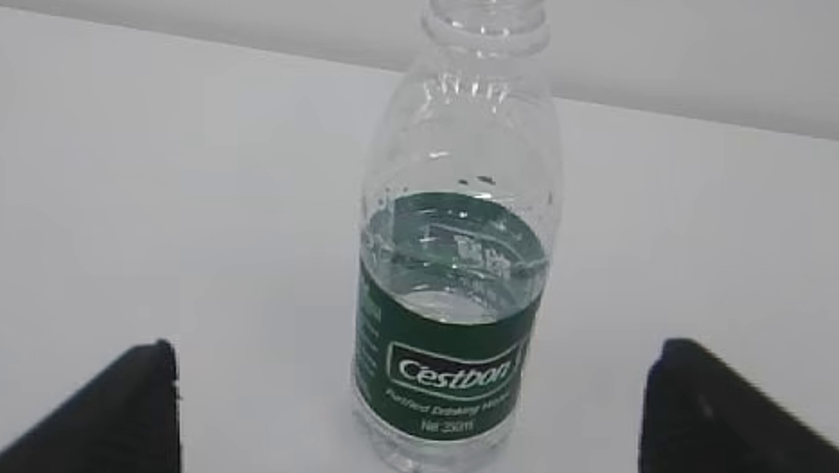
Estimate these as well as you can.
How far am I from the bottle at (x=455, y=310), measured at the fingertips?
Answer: Roughly 12.6cm
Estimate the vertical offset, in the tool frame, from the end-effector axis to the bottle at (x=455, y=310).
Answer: Down 6.0cm
